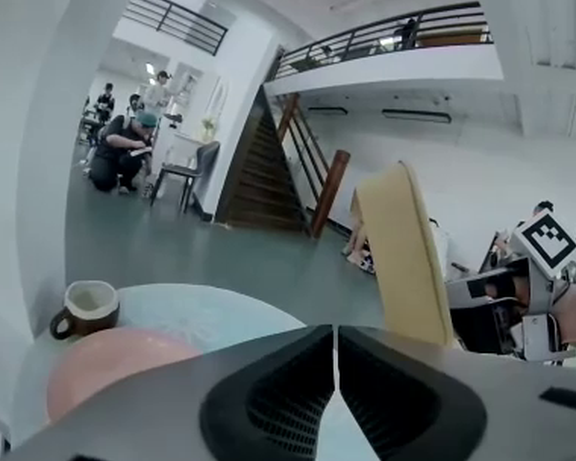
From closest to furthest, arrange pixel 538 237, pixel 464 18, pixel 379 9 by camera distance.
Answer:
pixel 538 237, pixel 464 18, pixel 379 9

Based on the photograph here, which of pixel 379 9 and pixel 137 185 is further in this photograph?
pixel 379 9

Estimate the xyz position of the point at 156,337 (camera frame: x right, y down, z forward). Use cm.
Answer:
(-23.5, 18.7, 37.4)

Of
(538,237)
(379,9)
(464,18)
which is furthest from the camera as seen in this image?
(379,9)

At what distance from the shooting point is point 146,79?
5.349 metres

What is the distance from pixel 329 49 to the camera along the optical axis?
372.7 cm

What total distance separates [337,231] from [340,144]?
1903 mm

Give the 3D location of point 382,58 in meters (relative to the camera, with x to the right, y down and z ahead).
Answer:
(1.248, -2.456, 2.540)

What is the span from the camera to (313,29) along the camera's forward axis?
531.2cm

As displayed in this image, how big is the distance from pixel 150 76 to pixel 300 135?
5050 millimetres

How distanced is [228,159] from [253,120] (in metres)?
0.480

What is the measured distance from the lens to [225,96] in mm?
2682

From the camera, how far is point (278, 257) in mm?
2194

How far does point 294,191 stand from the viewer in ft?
12.032

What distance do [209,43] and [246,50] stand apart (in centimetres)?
350.8

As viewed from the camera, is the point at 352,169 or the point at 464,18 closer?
the point at 464,18

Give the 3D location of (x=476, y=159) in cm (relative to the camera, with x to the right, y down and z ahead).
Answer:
(263.4, -99.3, 245.0)

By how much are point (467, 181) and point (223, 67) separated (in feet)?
13.626

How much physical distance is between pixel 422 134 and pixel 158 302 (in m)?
4.032

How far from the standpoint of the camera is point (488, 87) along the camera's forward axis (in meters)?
1.532

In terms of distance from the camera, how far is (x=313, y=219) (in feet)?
10.536

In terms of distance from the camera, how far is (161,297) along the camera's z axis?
51.1cm

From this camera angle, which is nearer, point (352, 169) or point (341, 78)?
point (341, 78)
